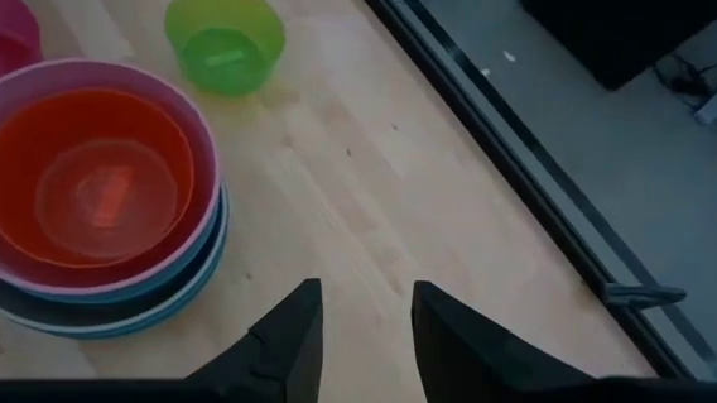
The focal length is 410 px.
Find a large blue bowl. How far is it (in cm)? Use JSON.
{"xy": [72, 321], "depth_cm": 24.8}
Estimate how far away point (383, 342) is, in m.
0.396
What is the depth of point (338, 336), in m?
0.387
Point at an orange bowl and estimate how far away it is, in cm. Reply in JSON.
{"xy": [88, 166], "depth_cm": 29.5}
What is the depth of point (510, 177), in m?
0.502
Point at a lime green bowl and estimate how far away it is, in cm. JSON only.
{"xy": [224, 32], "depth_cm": 46.8}
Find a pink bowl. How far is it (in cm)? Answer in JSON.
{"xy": [47, 77], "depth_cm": 25.9}
